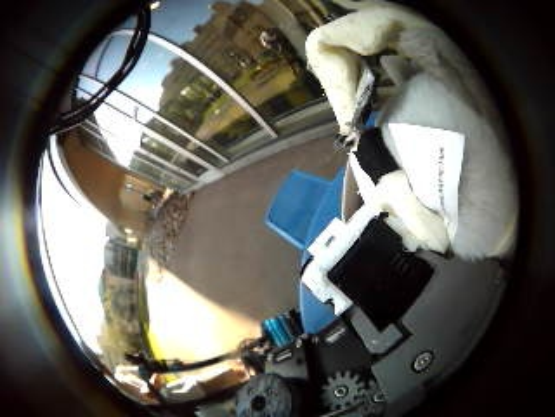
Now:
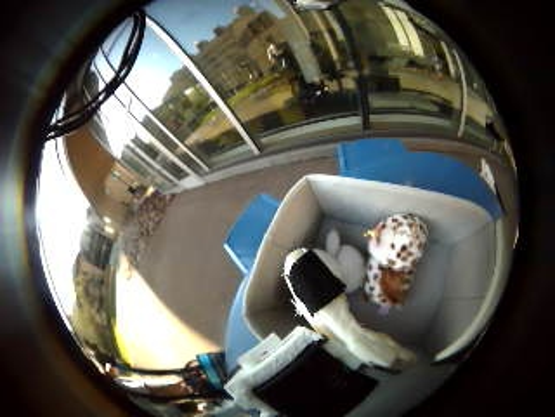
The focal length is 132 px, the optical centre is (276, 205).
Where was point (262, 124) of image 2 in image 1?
[273, 108]
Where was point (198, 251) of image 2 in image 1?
[232, 238]
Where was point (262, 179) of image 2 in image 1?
[283, 161]
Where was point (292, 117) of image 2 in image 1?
[300, 98]
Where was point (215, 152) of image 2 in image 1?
[231, 142]
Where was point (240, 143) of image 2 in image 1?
[254, 130]
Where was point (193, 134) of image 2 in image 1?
[207, 130]
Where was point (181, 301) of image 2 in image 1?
[221, 289]
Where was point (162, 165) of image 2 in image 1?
[176, 165]
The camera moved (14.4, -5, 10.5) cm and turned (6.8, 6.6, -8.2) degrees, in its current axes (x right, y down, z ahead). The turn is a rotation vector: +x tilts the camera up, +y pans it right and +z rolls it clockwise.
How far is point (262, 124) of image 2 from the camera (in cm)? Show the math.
Match in image 1: (273, 108)
Lens distortion: too large to triangulate
Depth by eye ≈ 139.6 cm
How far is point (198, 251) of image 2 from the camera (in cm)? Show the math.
Match in image 1: (232, 238)
Lens distortion: too large to triangulate
Depth by eye ≈ 158.5 cm
